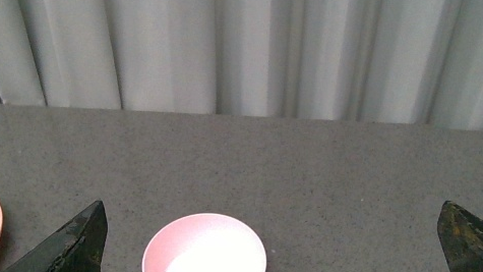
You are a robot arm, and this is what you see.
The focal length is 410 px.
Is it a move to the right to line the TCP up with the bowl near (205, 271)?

No

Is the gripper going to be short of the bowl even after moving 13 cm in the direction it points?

Yes

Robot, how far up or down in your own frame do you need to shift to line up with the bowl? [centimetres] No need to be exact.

29 cm down

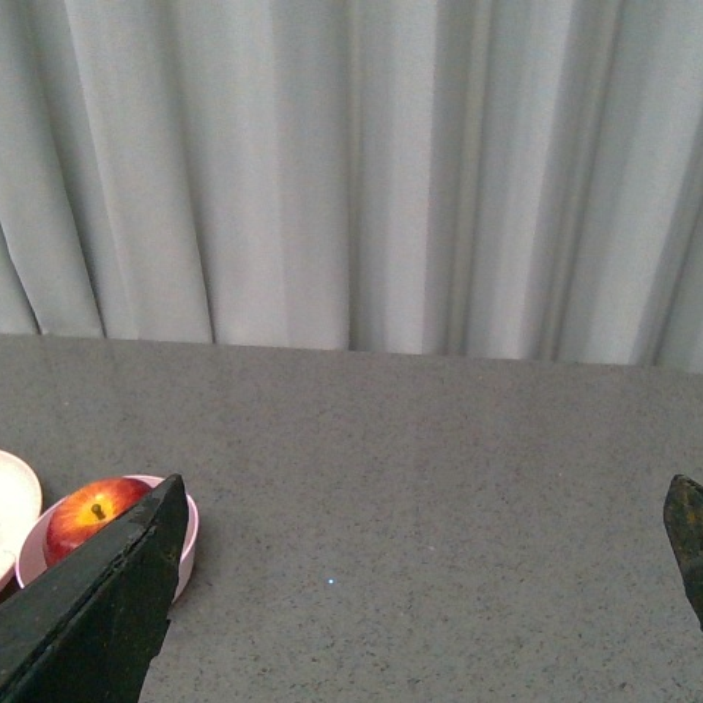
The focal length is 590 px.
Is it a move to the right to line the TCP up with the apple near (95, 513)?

No

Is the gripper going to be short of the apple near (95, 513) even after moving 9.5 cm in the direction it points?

Yes

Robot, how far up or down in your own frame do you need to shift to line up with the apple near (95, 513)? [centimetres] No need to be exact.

22 cm down

